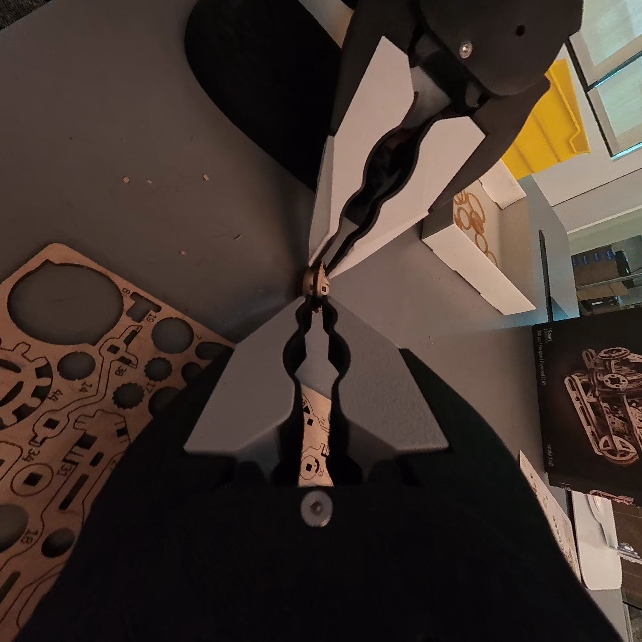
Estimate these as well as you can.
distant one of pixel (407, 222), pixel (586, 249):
pixel (586, 249)
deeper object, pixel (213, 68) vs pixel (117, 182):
pixel (213, 68)
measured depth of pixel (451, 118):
12.6 cm
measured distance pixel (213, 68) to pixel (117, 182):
8.9 cm
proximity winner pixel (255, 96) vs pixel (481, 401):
pixel (255, 96)
